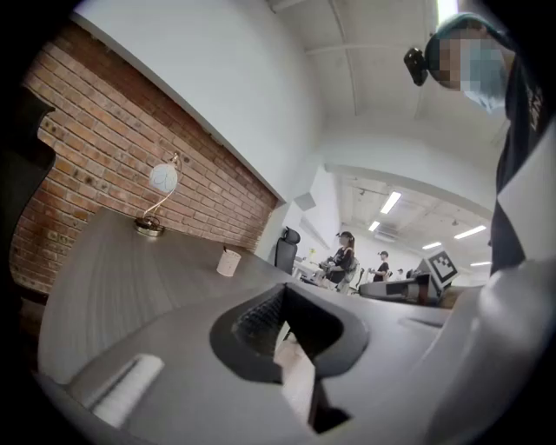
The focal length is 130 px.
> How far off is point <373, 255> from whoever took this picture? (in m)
4.69 m
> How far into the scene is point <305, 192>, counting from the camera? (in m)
1.46 m
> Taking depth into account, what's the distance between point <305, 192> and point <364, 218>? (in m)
4.60 m
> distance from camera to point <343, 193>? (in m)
3.82 m
